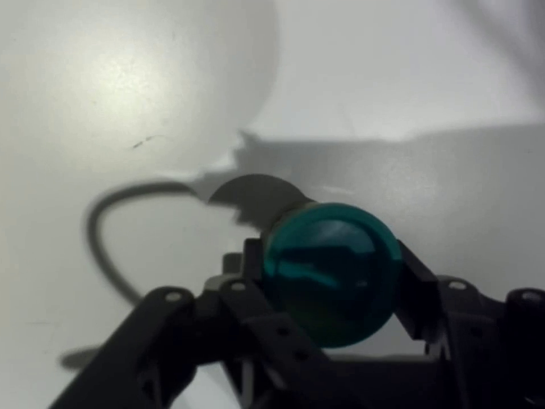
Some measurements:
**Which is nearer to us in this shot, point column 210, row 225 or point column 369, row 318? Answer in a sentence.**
The nearer to the camera, of point column 210, row 225 and point column 369, row 318, is point column 369, row 318.

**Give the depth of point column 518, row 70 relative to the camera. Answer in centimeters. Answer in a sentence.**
In this image, the depth of point column 518, row 70 is roughly 19 centimeters.

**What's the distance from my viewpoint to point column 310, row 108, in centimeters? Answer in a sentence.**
The distance from the camera to point column 310, row 108 is 19 centimeters.

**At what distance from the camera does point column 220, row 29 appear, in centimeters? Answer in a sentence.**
Along the camera's viewing axis, point column 220, row 29 is 18 centimeters out.

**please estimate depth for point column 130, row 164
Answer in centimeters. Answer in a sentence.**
From the lens, point column 130, row 164 is about 18 centimeters away.

